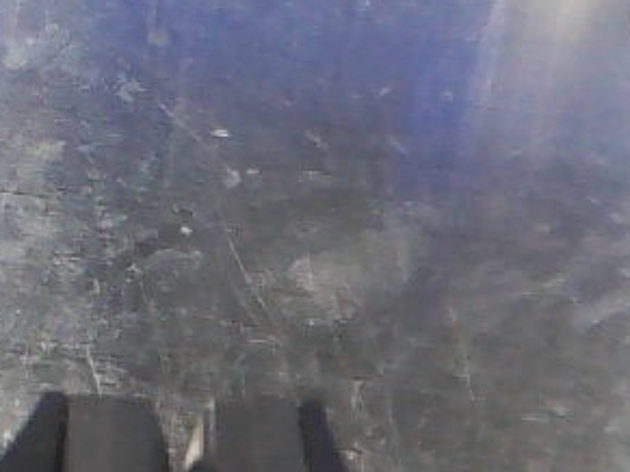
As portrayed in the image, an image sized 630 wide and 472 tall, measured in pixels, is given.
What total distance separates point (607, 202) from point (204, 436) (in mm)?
268

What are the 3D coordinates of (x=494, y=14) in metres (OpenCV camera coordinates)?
(0.063, -0.079, 0.398)

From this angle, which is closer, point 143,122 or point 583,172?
point 143,122

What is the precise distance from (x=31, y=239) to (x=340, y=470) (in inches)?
8.07

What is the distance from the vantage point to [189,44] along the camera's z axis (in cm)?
35.5

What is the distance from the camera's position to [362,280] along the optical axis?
1.018ft

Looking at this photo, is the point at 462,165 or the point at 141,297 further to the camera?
the point at 462,165

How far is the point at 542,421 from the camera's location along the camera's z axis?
0.30m

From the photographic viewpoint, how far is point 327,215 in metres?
0.32

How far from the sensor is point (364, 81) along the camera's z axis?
0.36 m

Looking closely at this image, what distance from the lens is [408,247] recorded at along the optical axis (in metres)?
0.32

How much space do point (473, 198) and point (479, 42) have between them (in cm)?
7.4

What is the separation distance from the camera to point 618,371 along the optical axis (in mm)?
312

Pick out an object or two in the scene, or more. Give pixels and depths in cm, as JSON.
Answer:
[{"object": "steel tabletop", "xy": [392, 156], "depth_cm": 34.3}]

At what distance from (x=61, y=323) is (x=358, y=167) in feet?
0.36

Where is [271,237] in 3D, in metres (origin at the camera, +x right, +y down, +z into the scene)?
(-0.012, 0.000, 0.313)

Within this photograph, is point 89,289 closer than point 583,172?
Yes

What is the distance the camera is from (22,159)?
30.9 centimetres
